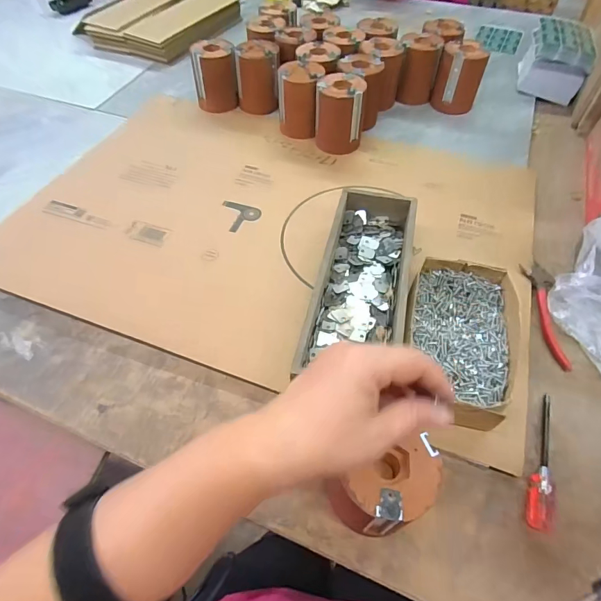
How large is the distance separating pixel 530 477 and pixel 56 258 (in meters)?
0.602

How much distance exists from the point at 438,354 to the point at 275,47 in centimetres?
60.8

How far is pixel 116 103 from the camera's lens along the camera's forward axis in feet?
2.540

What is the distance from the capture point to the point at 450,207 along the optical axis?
59.0 centimetres

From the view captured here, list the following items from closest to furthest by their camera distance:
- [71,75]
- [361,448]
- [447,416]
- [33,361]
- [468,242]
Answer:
[361,448] < [447,416] < [33,361] < [468,242] < [71,75]

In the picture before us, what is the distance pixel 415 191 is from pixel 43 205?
567 mm

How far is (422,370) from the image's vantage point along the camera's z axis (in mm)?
214

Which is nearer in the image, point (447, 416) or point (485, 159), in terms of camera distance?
point (447, 416)

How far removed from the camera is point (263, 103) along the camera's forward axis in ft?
2.441

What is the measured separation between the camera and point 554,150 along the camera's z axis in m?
0.703

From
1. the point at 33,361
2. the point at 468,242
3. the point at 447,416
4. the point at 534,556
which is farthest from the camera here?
the point at 468,242

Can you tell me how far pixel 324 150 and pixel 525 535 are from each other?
0.587 metres

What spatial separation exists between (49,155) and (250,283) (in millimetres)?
461

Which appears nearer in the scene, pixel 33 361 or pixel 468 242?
pixel 33 361

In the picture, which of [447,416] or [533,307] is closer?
[447,416]

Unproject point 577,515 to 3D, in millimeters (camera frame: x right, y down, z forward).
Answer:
(256, 199, 363)

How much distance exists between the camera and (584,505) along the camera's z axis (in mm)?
369

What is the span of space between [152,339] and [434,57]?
675 millimetres

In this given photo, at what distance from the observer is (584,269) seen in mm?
455

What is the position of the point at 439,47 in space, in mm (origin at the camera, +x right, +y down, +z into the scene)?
(244, -444, 690)

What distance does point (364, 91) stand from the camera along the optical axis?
60.5 centimetres

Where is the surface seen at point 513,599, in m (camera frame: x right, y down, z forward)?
(0.175, 0.246, 0.323)

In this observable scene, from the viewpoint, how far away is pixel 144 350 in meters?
0.462
